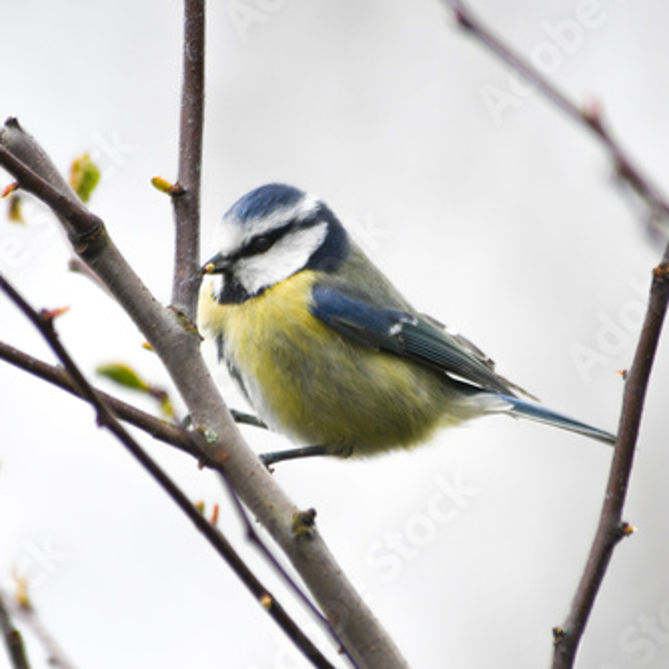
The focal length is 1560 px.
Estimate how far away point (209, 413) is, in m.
0.257
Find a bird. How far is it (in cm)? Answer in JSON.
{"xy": [339, 337], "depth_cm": 38.2}
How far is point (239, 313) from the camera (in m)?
0.376
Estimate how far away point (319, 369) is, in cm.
37.5
